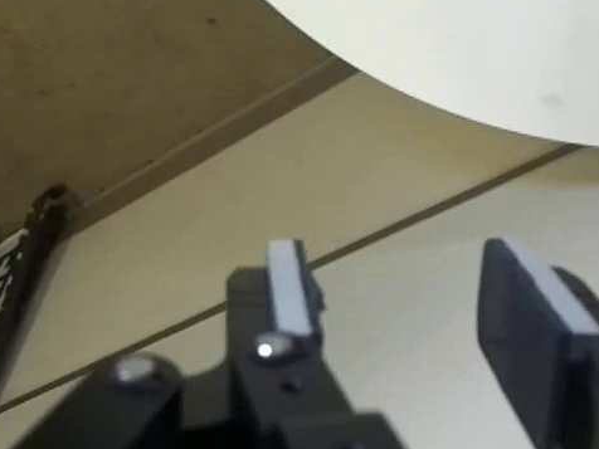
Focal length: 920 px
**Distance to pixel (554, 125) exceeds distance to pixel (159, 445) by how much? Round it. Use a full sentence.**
The camera's distance to pixel (554, 125) is greater than its distance to pixel (159, 445) by 0.73 meters.

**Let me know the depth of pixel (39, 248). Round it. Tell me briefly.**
The range from the camera to pixel (39, 248) is 1.84 meters.

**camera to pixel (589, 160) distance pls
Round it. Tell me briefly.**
The depth of pixel (589, 160) is 1.00 meters.

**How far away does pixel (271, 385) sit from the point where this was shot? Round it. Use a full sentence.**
The estimated depth of pixel (271, 385) from the camera is 0.12 meters.

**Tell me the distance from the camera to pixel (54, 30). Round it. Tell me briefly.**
Pixel (54, 30) sits 1.63 meters from the camera.

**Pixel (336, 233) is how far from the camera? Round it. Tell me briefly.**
Judging by eye, pixel (336, 233) is 1.25 meters from the camera.

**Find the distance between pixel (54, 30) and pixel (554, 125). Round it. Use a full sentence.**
In the real scene, pixel (54, 30) and pixel (554, 125) are separated by 1.07 meters, point to point.

